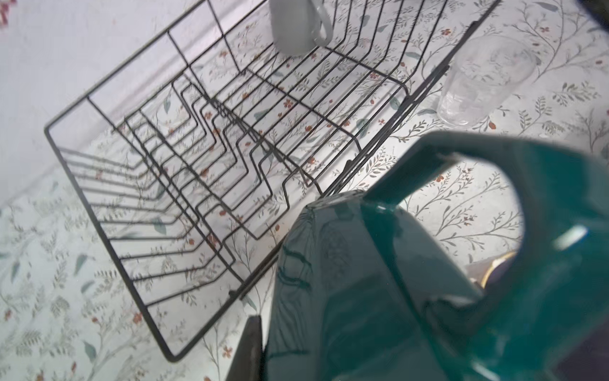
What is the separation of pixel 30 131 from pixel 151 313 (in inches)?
14.12

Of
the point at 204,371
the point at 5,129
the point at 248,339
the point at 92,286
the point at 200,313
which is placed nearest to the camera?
the point at 248,339

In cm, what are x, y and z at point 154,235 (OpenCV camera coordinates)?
(-21.3, 5.9, 31.7)

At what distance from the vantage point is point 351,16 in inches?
17.68

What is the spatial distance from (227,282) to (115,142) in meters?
0.323

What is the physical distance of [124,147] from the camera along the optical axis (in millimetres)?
384

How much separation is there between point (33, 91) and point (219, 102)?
0.922 feet

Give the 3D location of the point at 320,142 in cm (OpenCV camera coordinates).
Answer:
(2.0, -6.4, 35.1)

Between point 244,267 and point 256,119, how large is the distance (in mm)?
215

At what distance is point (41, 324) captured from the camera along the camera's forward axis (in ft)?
0.924

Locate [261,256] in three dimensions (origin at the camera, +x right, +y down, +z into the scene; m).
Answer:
(-0.055, 0.077, 0.294)

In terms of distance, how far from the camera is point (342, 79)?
1.288 feet

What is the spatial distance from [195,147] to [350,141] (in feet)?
0.780

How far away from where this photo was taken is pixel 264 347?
0.242 ft

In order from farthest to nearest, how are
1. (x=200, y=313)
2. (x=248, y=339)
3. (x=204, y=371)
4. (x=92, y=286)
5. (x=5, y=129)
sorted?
1. (x=5, y=129)
2. (x=92, y=286)
3. (x=200, y=313)
4. (x=204, y=371)
5. (x=248, y=339)

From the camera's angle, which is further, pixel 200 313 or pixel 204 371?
pixel 200 313

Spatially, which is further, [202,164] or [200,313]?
[202,164]

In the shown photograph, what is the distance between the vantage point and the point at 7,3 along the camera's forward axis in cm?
26.7

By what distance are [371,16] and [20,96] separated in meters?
0.582

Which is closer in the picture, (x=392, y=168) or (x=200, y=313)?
(x=392, y=168)

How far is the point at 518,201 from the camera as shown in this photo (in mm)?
55

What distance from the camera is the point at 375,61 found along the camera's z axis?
40.0 centimetres

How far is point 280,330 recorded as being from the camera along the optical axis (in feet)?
0.240
